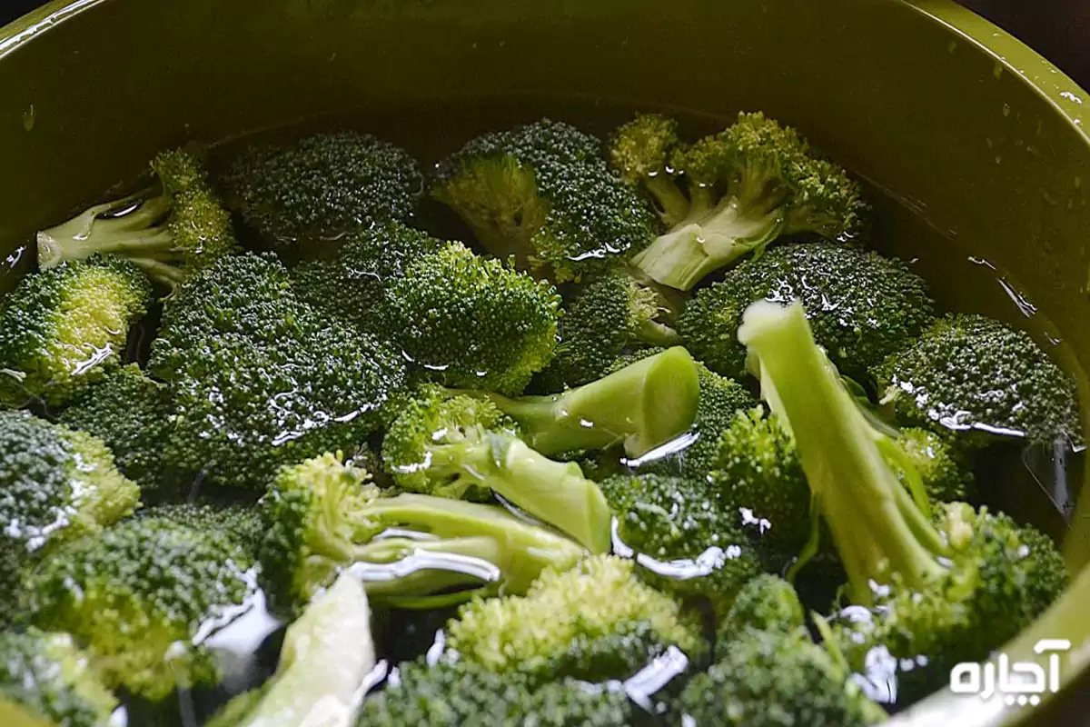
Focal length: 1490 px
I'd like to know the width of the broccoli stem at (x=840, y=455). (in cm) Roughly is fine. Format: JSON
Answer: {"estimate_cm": 2}
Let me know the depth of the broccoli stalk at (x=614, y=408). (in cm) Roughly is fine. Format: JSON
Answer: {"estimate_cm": 35}
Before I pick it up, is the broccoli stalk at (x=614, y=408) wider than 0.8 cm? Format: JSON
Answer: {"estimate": true}
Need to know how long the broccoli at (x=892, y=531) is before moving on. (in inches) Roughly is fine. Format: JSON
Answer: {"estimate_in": 3}
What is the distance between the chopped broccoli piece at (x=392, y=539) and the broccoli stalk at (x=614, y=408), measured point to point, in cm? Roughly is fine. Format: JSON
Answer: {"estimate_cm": 6}
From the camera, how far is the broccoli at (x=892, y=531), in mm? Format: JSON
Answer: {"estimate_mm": 306}
